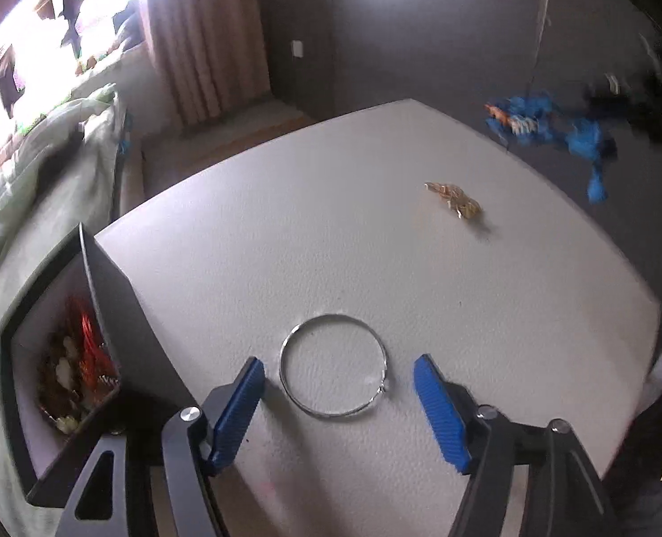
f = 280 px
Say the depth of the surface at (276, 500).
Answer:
~8 cm
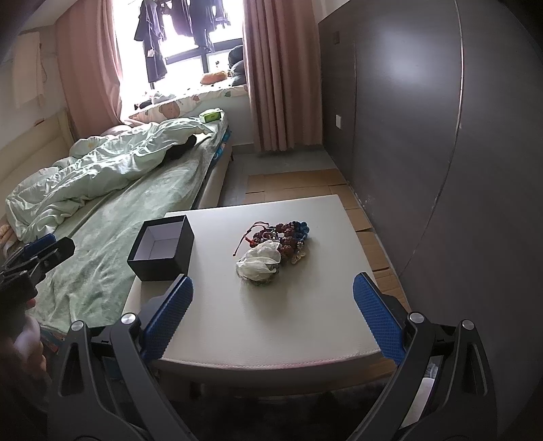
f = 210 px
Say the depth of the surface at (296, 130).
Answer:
~171 cm
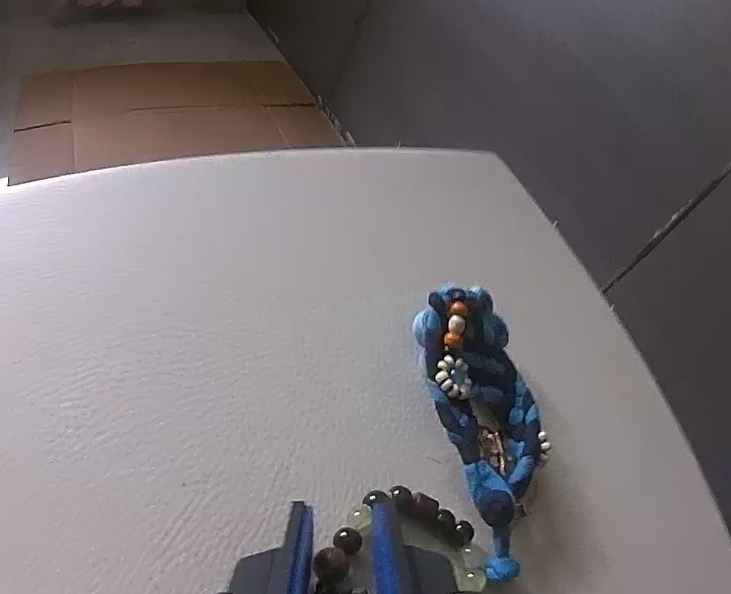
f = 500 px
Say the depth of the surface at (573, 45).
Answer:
~58 cm
